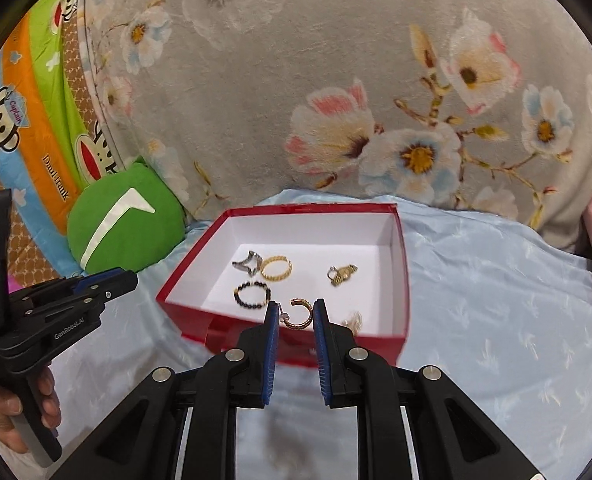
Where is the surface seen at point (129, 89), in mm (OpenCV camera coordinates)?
(-397, -365, 389)

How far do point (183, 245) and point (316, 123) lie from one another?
0.412 meters

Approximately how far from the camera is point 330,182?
492 mm

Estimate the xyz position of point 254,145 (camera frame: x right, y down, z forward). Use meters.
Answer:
(-0.085, -0.194, 0.466)

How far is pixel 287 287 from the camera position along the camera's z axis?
392mm

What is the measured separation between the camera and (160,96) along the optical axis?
402 millimetres

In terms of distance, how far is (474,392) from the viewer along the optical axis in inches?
7.27

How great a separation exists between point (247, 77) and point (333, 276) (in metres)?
0.390

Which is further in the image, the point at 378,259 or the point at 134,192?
the point at 134,192

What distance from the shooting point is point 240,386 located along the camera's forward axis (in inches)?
2.56

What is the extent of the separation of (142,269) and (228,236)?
0.278 meters

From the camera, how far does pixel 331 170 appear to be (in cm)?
47.0

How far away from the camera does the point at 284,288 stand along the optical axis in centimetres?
39.1

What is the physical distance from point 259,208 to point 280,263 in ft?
0.367

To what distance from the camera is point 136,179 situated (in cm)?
53.6

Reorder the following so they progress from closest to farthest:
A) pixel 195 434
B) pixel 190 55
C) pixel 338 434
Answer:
pixel 195 434
pixel 338 434
pixel 190 55

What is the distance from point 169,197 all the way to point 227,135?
0.251 meters

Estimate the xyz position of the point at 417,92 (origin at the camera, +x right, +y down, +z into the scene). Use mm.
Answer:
(201, -250, 311)

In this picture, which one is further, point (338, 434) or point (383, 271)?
point (383, 271)

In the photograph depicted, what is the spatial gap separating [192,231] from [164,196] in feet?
0.430

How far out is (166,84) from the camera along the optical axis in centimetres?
38.1

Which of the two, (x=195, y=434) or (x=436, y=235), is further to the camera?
(x=436, y=235)

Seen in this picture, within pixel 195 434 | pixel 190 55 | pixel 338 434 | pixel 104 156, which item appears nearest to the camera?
pixel 195 434
